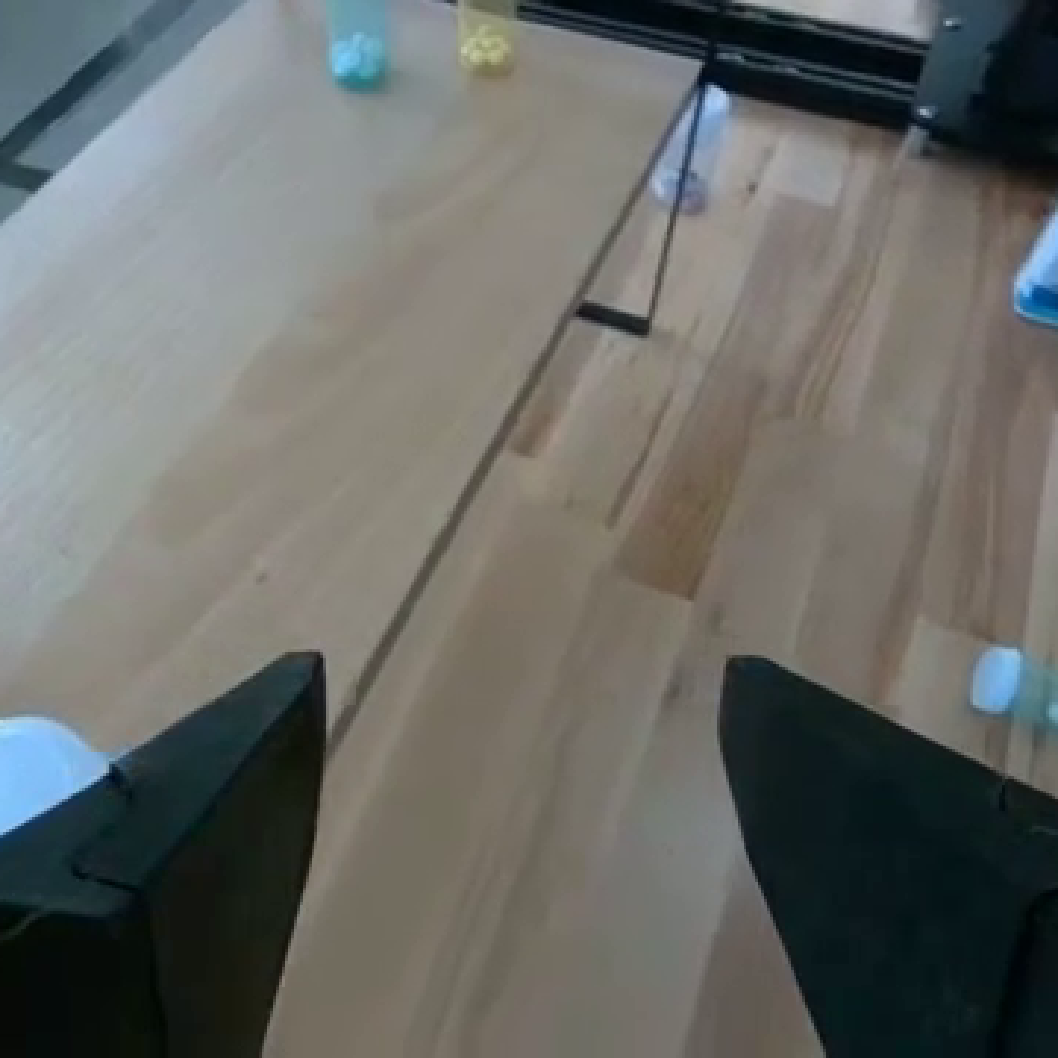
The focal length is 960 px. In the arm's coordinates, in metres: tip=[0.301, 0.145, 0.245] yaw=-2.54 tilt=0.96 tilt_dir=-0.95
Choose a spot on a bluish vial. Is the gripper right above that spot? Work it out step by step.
Bluish vial: pixel (357, 45)
Spot straight below the gripper: (509, 1035)
Offset right in the image ≈ -0.051 m
Offset up in the image ≈ 0.319 m
Image right, in the arm's axes = (cos(yaw), sin(yaw)) = (cos(-2.54), sin(-2.54)) = (-0.824, -0.566)
Image up, in the arm's axes = (-sin(yaw), cos(yaw)) = (0.566, -0.824)
Move = offset right * image right + offset up * image up = -0.051 * (-0.824, -0.566) + 0.319 * (0.566, -0.824) = (0.223, -0.234) m
Target = tip + move = (0.301, 0.145) + (0.223, -0.234) = (0.524, -0.089) m
Distance to move = sqrt(0.223^2 + (-0.234)^2) = 0.323 m
Lined up (within 0.02 m)? 0.323 >= 0.02, so no
